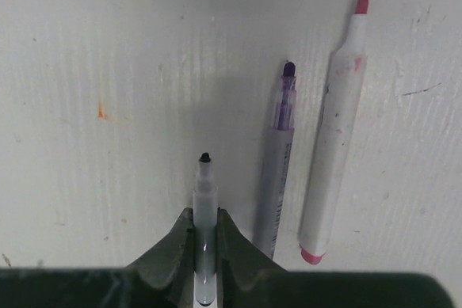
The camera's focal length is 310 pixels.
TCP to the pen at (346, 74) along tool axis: 2 centimeters.
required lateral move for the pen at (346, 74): Right.
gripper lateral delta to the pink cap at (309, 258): Right 5 centimeters.
